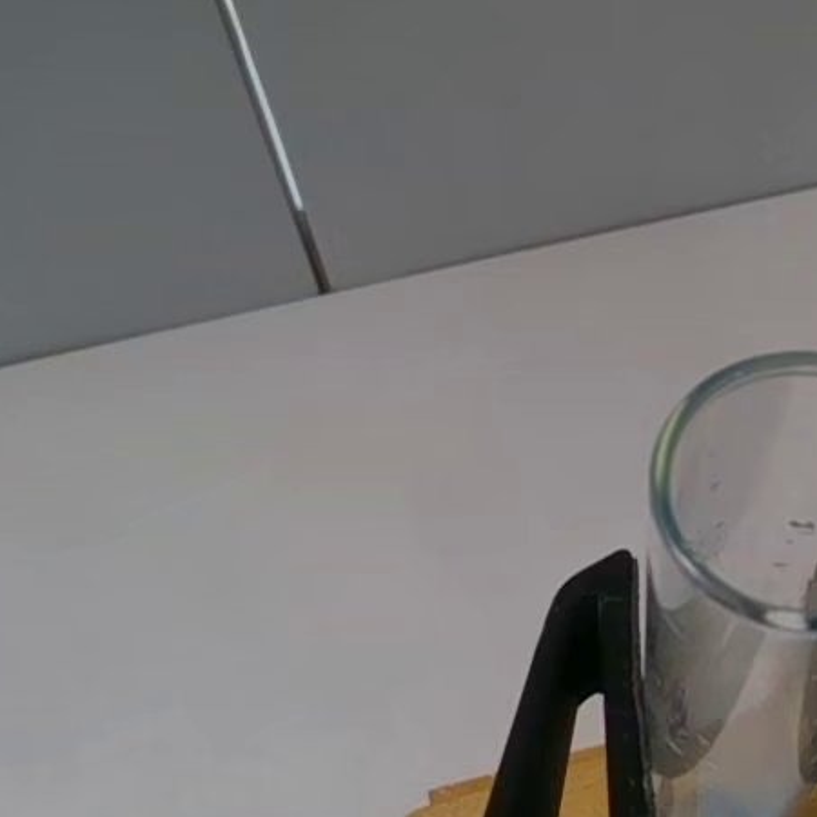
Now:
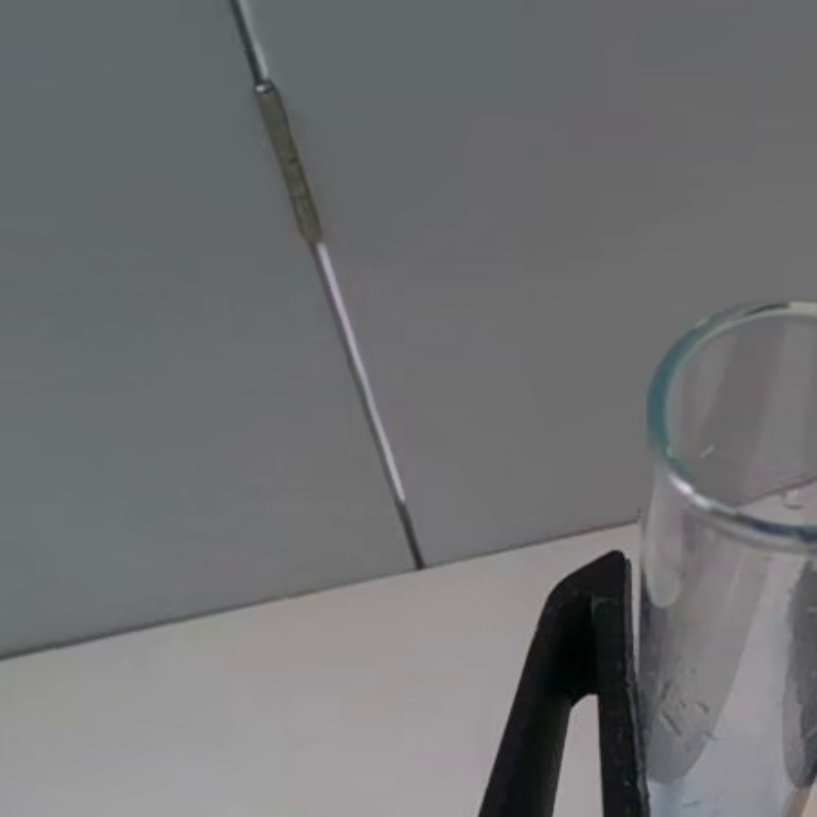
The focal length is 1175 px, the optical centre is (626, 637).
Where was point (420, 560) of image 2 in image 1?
[324, 281]
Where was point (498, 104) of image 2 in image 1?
out of view
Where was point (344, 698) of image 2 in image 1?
[226, 463]
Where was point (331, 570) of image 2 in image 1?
[204, 299]
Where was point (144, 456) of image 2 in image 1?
out of view
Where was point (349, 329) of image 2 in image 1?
out of view
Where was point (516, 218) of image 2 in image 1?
out of view
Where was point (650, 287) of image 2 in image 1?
out of view
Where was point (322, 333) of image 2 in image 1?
out of view
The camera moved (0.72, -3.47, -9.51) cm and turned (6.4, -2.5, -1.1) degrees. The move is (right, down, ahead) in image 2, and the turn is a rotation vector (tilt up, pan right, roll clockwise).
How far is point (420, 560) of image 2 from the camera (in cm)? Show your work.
In image 1: (324, 281)
Lens distortion: small
Without the rotation = (324, 281) rotated by (-6.4, 2.5, 1.1) degrees = (391, 418)
Parallax in y = 418 - 560 = -142 px
Pixels from centre = 418 - 637 = -219 px
Depth = (focal length · move down - pixels from centre · move ahead) / parallax = (1175 · (-3.47) - (-219) · (-9.51)) / (-142) = (-4077.25 - 2082.69) / (-142) = -6159.94 / (-142) = 43.4 cm
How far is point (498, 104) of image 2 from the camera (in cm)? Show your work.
In image 1: out of view, so can't triangulate
Estimated depth ≈ 29.6 cm
